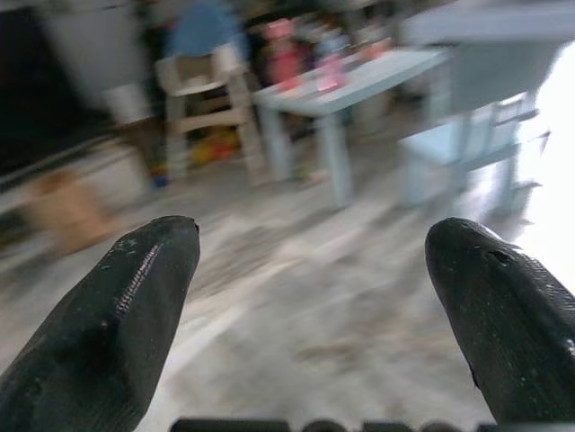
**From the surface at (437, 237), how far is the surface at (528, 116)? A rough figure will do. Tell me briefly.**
Somewhere around 1.23 m.

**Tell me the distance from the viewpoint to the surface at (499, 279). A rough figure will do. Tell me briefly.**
0.07 m or so.

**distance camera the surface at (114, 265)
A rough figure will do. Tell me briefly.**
Approximately 0.07 m.

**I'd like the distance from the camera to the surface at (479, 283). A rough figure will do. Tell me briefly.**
0.08 m.

